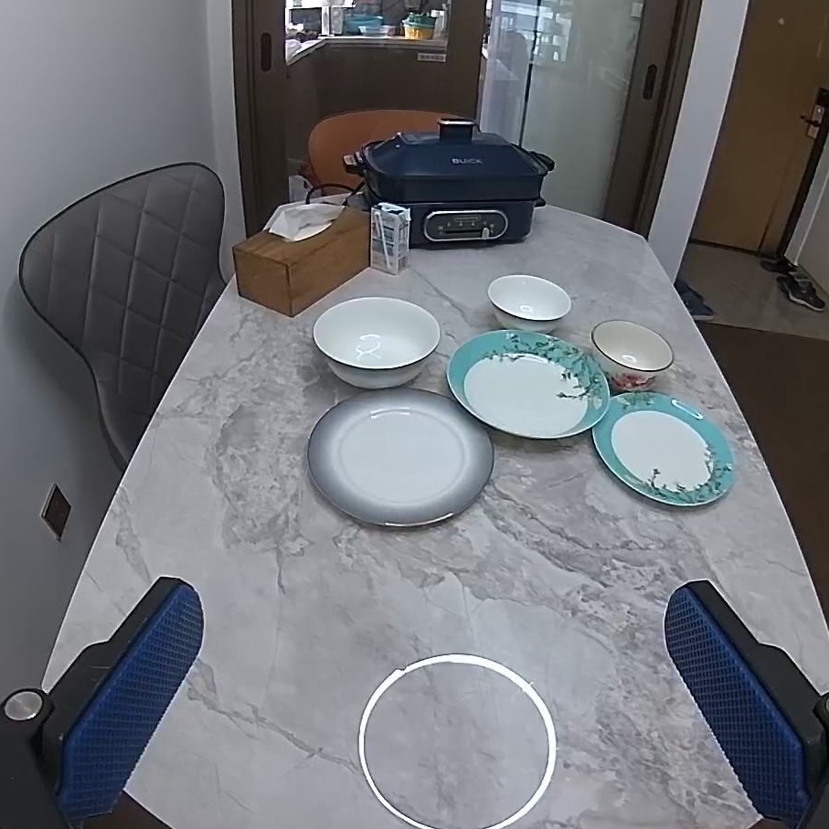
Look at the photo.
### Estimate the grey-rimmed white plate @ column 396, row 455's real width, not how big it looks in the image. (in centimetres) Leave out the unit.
21.2

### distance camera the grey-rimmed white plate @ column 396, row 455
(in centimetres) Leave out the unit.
66.0

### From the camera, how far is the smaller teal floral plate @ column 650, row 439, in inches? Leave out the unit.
27.1

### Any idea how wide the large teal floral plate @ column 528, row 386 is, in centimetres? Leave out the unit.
21.7

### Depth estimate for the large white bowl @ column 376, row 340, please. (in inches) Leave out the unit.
31.3

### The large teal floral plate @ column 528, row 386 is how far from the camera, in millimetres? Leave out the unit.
746

